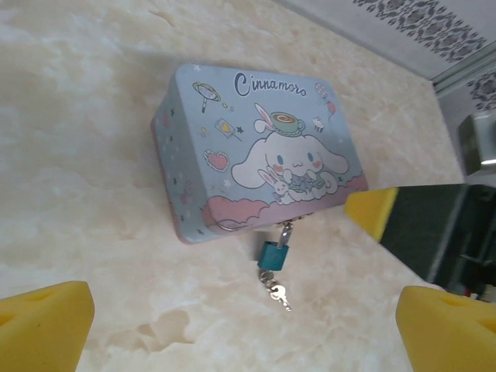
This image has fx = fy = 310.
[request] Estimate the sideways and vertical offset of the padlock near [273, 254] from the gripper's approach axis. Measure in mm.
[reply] right 25 millimetres, down 103 millimetres
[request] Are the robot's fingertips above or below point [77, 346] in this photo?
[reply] above
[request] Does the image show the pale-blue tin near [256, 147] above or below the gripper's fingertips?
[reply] above
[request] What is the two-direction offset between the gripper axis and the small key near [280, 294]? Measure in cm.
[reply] right 3.4 centimetres, down 14.7 centimetres
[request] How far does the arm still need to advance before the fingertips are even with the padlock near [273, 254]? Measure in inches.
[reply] roughly 6.0 inches
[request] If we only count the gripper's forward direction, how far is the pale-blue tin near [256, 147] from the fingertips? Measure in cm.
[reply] roughly 15.5 centimetres
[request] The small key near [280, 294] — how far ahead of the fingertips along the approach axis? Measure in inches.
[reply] roughly 5.8 inches
